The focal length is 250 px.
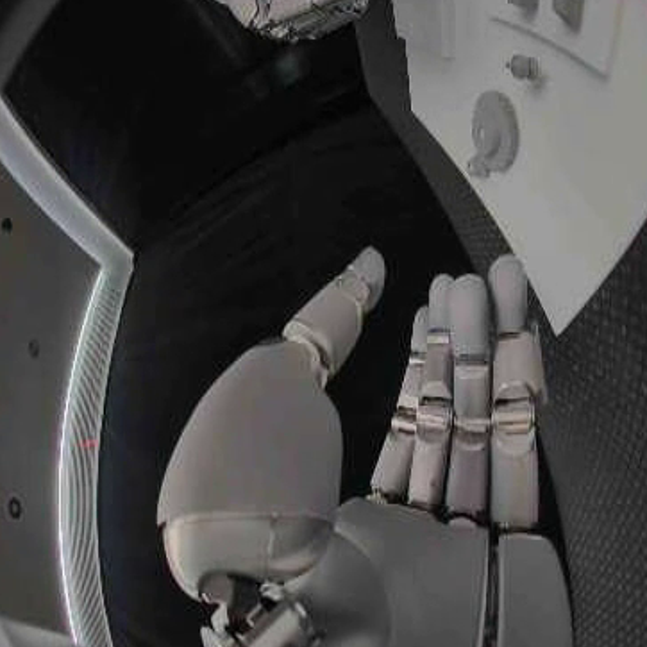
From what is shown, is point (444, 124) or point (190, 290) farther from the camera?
point (190, 290)

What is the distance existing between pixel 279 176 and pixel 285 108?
0.35 metres

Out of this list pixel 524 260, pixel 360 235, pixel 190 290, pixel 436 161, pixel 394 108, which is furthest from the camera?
pixel 190 290

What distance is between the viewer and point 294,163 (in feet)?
4.74

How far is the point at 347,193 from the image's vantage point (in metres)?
1.16

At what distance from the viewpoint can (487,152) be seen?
0.640 feet

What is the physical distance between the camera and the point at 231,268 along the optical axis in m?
1.26

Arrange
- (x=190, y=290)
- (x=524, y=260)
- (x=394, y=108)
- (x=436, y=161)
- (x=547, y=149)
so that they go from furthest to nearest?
(x=190, y=290), (x=394, y=108), (x=436, y=161), (x=524, y=260), (x=547, y=149)

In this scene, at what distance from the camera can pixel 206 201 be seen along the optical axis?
171.9 centimetres

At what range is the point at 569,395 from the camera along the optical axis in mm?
162

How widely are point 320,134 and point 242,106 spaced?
518 millimetres

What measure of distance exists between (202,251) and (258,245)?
468 millimetres

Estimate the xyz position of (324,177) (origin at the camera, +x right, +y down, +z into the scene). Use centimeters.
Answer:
(-0.9, -63.8, 127.8)

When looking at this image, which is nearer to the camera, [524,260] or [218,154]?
[524,260]

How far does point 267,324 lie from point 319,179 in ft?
2.34

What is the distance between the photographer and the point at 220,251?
53.79 inches

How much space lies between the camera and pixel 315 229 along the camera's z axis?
3.748 feet

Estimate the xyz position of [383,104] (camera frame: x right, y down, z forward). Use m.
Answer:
(0.140, -0.474, 0.557)

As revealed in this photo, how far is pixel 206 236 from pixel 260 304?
0.75 m

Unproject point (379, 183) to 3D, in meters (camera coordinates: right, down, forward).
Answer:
(0.258, -0.556, 1.123)

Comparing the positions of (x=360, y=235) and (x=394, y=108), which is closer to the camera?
(x=394, y=108)

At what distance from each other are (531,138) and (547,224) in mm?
63

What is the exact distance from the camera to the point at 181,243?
1.62m
